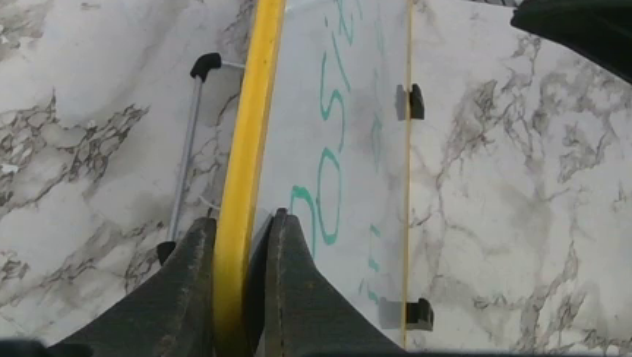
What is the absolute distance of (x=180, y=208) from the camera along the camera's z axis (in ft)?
1.25

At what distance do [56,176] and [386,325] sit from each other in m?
0.20

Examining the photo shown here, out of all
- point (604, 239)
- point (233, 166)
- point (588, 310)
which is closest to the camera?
point (233, 166)

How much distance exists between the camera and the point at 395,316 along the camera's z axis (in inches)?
14.03

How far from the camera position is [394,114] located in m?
0.37

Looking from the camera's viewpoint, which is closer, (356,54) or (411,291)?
(356,54)

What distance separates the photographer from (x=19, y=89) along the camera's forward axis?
36.5cm

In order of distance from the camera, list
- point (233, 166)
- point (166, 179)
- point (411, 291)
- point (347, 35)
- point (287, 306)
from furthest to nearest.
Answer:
1. point (411, 291)
2. point (166, 179)
3. point (347, 35)
4. point (233, 166)
5. point (287, 306)

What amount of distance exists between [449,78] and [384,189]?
243 millimetres

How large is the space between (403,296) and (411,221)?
74 millimetres

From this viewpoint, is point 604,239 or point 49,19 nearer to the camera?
point 49,19

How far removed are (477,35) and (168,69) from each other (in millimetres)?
290

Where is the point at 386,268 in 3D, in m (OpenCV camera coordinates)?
(0.035, 0.045, 0.328)

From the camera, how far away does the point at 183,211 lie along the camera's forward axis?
0.38 m

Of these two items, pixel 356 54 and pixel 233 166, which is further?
pixel 356 54

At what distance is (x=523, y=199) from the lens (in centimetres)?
50.9

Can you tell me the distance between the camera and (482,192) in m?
0.49

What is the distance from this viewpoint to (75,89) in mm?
381

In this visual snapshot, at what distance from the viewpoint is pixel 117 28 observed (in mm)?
412

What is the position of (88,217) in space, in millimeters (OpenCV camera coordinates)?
(-130, 22, 355)

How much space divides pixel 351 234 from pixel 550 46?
17.73 inches

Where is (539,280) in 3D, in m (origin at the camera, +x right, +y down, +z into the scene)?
(0.164, 0.075, 0.482)

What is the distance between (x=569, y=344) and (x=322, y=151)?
1.162ft
